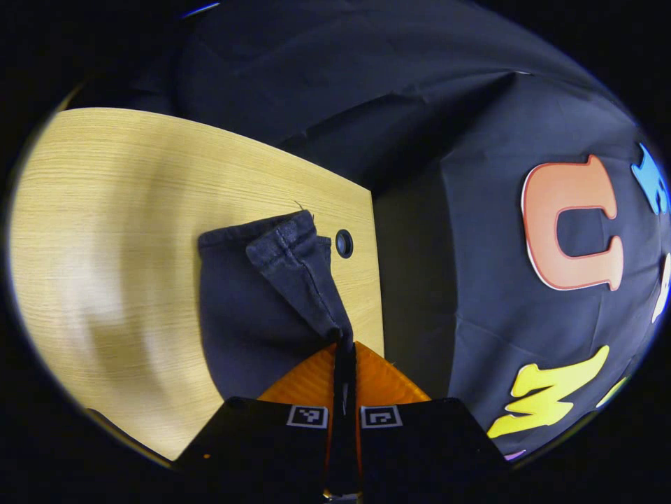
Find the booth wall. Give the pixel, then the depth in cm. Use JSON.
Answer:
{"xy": [464, 141], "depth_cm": 33.0}

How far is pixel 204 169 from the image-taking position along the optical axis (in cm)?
18.5

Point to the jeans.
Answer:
(254, 308)

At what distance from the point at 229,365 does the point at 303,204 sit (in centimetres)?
24.7

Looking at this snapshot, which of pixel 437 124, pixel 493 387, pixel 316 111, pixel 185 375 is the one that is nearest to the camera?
pixel 185 375

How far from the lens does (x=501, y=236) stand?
308mm

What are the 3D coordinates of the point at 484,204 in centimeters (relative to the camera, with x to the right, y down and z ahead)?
(26.0, -9.8, 32.3)

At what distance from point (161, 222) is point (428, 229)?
401mm

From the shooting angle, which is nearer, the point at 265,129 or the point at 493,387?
the point at 493,387

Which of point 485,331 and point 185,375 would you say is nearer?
point 185,375

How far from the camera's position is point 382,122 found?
1.397ft

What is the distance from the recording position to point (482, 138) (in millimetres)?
307

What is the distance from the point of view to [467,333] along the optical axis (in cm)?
32.6

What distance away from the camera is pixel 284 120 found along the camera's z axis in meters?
0.456

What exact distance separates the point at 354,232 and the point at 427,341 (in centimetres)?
28.4

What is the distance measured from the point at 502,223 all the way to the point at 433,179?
159 mm

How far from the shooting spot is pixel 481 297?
321mm

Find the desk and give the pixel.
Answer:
[114, 230]

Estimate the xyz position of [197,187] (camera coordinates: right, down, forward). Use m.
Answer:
(-0.135, -0.070, 0.180)

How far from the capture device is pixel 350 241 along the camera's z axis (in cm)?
39.8
